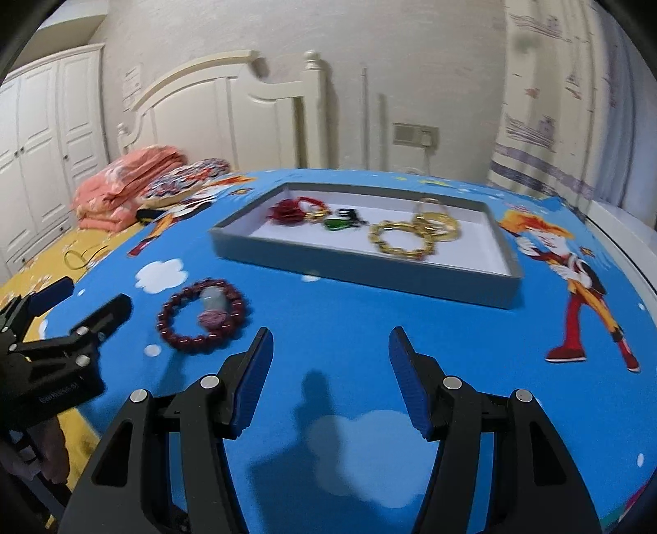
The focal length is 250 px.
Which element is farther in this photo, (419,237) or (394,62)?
(394,62)

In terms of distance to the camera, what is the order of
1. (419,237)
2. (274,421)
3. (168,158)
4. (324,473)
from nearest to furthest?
(324,473)
(274,421)
(419,237)
(168,158)

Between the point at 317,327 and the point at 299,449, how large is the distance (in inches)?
3.39

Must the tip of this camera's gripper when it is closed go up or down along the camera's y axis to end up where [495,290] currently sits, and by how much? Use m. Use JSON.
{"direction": "up", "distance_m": 0.022}

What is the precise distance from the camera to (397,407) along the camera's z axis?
12.2 centimetres

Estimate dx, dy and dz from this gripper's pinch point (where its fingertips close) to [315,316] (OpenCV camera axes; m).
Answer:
(-0.012, -0.004, 0.055)

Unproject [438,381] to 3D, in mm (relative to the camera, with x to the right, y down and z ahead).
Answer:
(37, 38, 76)

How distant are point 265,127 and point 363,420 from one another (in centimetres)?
110.7

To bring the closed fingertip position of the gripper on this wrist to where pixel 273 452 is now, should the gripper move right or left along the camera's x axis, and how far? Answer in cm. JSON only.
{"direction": "left", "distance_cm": 3.1}

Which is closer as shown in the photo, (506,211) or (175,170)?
(506,211)

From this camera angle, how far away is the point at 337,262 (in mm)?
202

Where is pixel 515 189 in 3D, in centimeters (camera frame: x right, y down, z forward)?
(50.4, -22.4, 52.9)

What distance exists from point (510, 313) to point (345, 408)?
0.15 m

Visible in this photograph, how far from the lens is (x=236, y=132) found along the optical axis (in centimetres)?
97.7

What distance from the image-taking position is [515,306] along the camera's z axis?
175 millimetres

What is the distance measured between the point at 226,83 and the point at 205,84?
13.5 centimetres

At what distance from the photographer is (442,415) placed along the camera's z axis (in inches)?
2.51

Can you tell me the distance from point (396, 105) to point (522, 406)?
1.00m

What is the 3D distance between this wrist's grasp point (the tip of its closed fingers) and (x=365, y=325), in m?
0.05

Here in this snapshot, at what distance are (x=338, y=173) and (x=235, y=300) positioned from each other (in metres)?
0.39

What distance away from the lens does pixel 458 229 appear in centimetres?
26.1

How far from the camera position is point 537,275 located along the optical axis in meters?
0.20

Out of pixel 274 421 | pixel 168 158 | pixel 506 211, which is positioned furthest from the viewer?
pixel 168 158

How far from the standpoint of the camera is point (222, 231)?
0.761 ft

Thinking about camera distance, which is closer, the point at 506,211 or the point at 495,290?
the point at 495,290

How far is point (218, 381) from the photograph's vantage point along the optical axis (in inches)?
2.84

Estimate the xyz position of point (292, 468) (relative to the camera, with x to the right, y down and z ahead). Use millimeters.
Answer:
(-19, 97, 97)
